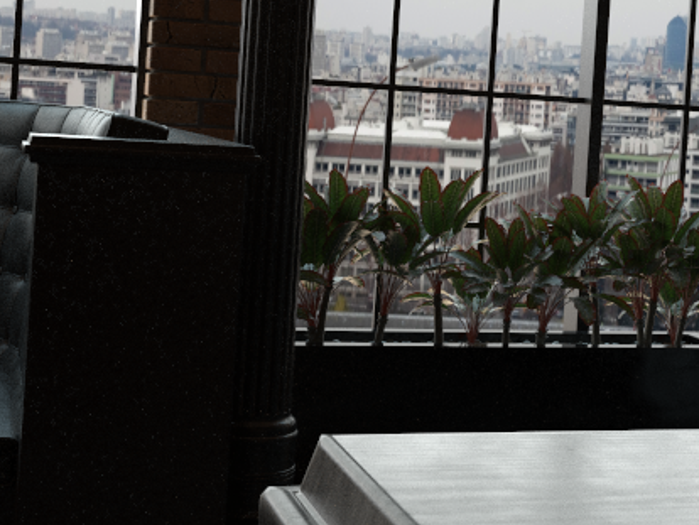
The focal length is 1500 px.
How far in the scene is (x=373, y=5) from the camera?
18.2 feet

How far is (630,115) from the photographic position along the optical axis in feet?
19.1

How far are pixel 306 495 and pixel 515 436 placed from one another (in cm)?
7

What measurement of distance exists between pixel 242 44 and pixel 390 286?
1.70 metres

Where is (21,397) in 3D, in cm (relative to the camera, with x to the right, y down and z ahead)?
(-74, 30, 360)

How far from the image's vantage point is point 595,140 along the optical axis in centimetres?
571

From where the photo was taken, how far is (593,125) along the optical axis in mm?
5701

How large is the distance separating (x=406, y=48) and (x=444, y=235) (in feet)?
2.50

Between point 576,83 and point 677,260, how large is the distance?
2.74 feet

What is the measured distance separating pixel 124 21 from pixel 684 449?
5.03m

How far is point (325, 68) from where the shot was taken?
5519mm

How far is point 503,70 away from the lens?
568 centimetres

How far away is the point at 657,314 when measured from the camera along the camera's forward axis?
5.66 m

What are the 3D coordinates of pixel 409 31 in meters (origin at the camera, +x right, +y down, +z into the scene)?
(0.22, -0.86, 5.58)

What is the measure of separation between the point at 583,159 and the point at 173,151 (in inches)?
111

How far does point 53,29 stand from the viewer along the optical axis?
529cm

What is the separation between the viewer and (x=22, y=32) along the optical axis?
17.3 ft

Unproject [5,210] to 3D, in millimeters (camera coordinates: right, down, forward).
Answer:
(-956, -153, 4371)
